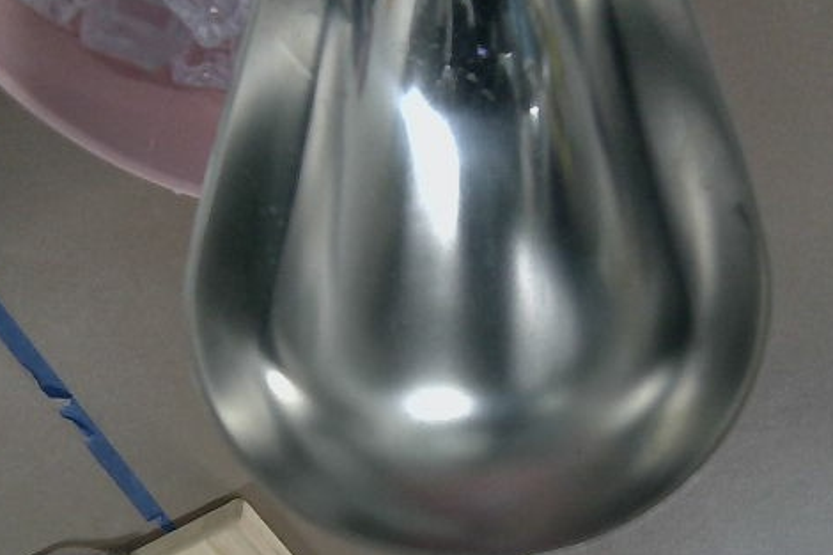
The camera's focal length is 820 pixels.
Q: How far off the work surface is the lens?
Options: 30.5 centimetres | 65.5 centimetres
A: 30.5 centimetres
